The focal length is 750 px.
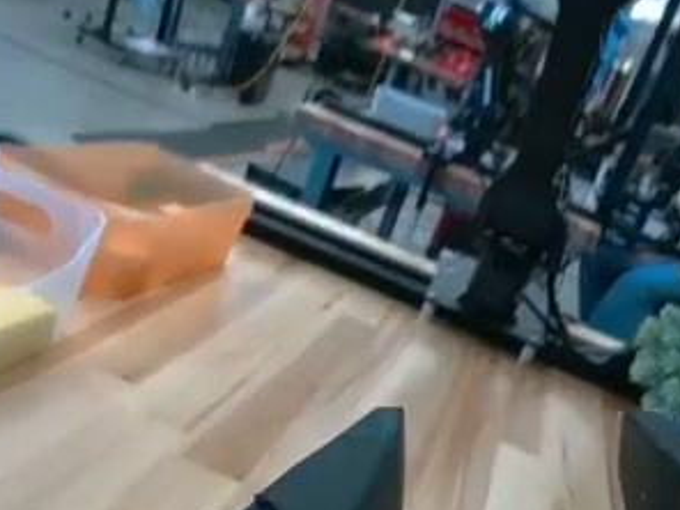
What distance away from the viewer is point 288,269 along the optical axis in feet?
2.400

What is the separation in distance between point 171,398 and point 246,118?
4.876m

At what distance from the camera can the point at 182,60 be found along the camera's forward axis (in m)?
5.233

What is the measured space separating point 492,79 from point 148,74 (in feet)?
13.476

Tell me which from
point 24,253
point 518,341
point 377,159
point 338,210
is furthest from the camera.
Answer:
point 338,210

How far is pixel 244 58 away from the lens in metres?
5.116

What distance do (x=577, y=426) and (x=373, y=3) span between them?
4538 millimetres

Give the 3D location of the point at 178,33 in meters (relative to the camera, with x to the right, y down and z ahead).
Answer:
(-1.025, -1.435, 5.209)

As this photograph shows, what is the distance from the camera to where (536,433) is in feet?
1.855

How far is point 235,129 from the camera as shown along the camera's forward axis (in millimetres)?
4818

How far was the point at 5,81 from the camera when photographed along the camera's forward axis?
417.0cm

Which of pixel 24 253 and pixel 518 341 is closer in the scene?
pixel 24 253

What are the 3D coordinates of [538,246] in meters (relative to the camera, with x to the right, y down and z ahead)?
(0.192, -0.008, 0.704)

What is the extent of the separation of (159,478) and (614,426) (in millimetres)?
414

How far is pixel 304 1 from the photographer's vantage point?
4.950m

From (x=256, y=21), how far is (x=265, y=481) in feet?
16.236

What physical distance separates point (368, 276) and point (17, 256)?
32.4 centimetres

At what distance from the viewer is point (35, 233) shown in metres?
0.497

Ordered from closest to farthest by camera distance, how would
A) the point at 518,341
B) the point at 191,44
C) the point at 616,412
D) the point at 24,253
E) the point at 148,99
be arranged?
the point at 24,253
the point at 616,412
the point at 518,341
the point at 148,99
the point at 191,44

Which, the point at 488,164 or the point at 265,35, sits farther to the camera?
the point at 265,35

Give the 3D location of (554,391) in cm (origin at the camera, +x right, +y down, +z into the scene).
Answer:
(19.8, 12.6, 66.1)

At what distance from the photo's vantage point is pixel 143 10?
5195 millimetres

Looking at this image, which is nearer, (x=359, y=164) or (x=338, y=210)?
(x=359, y=164)
